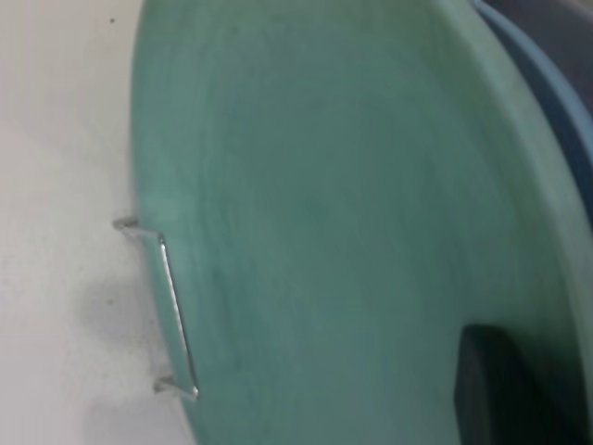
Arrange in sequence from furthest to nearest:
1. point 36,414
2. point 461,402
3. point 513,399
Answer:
point 36,414 > point 461,402 > point 513,399

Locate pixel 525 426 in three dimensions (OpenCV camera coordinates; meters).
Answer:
(0.036, 0.030, 0.086)

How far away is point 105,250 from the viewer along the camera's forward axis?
0.966 ft

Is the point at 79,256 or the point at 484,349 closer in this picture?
the point at 484,349

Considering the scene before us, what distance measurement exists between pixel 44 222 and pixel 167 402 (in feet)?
0.369

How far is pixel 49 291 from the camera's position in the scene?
0.283 meters

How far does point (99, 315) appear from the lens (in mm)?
291

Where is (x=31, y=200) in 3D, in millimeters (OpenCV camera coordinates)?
(-129, -13, 283)

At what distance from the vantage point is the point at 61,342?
28.3 centimetres

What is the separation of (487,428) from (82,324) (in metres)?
0.241

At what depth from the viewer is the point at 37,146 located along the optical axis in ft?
0.939

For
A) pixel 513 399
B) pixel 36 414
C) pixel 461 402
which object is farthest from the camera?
pixel 36 414

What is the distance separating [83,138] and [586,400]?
26.1 cm

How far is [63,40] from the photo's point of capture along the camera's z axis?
29.4 cm

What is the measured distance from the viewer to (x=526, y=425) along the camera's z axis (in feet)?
0.286

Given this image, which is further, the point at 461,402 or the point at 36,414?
the point at 36,414

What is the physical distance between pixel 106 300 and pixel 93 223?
4.0 cm

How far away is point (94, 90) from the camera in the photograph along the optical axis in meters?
0.298

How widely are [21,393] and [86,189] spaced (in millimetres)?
105

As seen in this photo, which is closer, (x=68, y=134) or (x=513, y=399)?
(x=513, y=399)

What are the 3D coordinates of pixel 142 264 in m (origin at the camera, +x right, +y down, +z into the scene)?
(-0.079, 0.020, 0.300)

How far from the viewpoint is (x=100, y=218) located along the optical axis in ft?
0.967

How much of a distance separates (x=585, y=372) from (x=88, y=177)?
25.2cm
